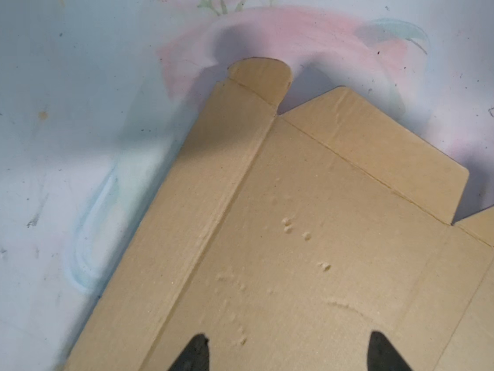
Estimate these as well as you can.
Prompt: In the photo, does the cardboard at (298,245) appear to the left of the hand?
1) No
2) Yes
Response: 1

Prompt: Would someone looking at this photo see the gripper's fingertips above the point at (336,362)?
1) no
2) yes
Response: 2

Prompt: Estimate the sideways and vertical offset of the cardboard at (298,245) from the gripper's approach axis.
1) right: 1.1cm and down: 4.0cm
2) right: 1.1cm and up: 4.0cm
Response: 1

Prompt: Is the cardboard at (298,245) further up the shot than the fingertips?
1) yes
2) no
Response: 1

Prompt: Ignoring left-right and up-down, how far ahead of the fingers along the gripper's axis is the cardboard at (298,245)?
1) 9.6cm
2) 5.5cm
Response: 1

